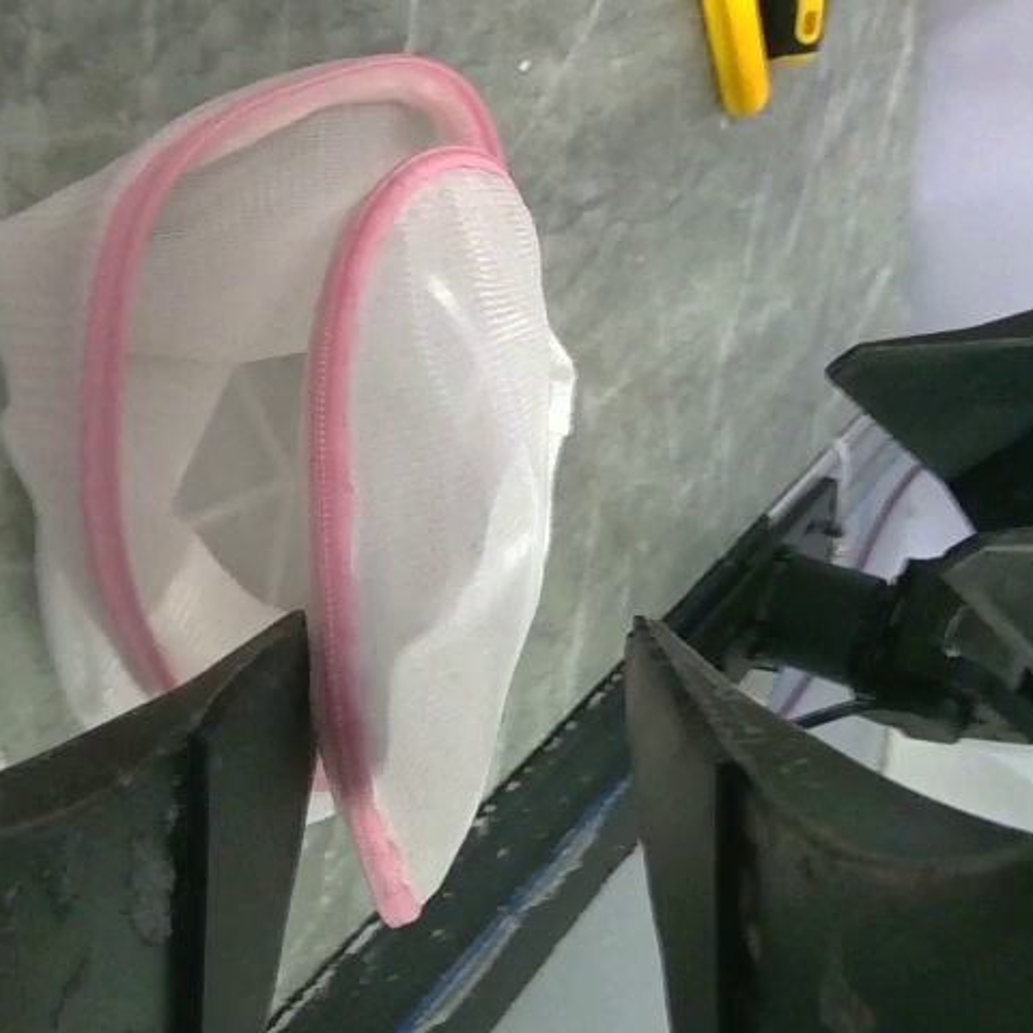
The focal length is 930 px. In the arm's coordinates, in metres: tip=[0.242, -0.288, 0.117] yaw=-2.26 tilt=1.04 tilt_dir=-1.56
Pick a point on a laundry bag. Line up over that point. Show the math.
Laundry bag: at (214, 356)
Going straight down, the gripper lands at: (473, 631)
Error right in the picture ~ 0.001 m
Error up in the picture ~ 0.038 m
Picture right, in the arm's axes = (cos(yaw), sin(yaw)) = (cos(-2.26), sin(-2.26)) = (-0.636, -0.772)
Picture up, in the arm's axes = (-sin(yaw), cos(yaw)) = (0.772, -0.636)
Move = error right * picture right + error up * picture up = 0.001 * (-0.636, -0.772) + 0.038 * (0.772, -0.636) = (0.029, -0.025) m
New position = tip + move = (0.242, -0.288) + (0.029, -0.025) = (0.271, -0.313) m
Length of the move = sqrt(0.029**2 + (-0.025)**2) = 0.038 m
Already lined up (within 0.02 m)? 0.038 >= 0.02, so no
